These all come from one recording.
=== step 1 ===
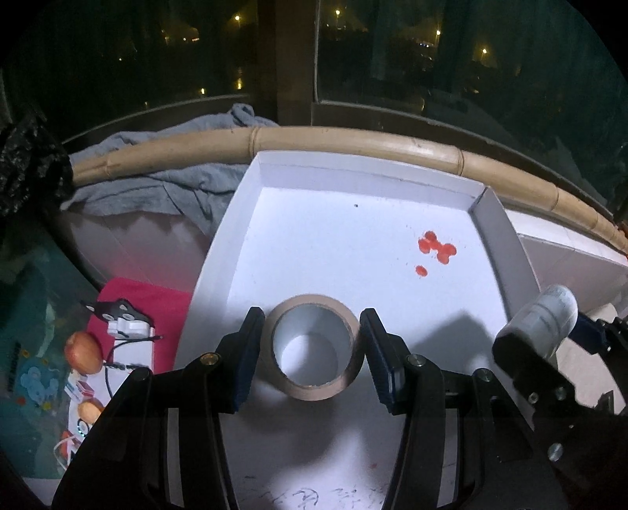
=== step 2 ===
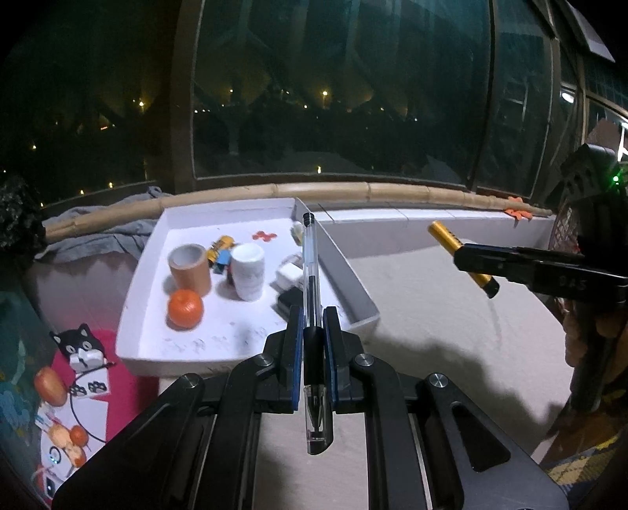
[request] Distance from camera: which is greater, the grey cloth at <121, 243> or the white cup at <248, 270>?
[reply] The grey cloth
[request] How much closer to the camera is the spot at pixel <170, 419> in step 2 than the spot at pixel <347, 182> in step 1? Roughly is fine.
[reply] 18 centimetres
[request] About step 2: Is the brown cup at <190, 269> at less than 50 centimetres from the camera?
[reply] Yes
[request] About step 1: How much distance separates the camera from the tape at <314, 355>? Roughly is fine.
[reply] 15 centimetres
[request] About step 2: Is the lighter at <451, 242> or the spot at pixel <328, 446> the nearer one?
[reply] The spot at pixel <328, 446>
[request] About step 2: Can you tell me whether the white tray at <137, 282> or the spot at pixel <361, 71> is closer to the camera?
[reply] The white tray at <137, 282>
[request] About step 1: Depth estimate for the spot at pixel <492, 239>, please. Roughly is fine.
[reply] 20 centimetres
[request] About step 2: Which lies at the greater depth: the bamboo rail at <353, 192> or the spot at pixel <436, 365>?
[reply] The bamboo rail at <353, 192>
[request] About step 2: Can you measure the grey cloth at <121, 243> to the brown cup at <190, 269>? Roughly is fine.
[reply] 25 centimetres
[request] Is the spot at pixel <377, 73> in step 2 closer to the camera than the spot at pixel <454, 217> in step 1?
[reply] No
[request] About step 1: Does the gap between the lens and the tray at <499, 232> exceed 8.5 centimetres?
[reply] Yes
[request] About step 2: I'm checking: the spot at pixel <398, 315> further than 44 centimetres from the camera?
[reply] No
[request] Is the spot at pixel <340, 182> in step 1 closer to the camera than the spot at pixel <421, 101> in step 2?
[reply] Yes
